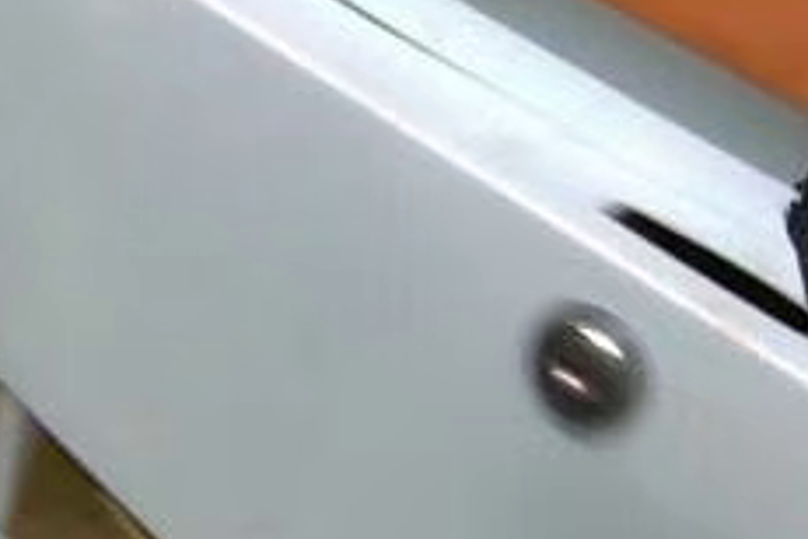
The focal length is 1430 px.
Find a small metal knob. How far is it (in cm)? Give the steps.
Location: (589, 369)
Endpoints: (541, 322), (630, 411)
Size in the image = sqrt((630 - 541)^2 + (411 - 322)^2) = 126 px
Real size ≈ 1.9 cm
Distance from the camera = focal length * real size / size in the image = 1430 * 1.9 / 126 = 21.6 cm
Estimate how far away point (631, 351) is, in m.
0.221
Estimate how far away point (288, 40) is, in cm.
26.6
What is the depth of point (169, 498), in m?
0.326
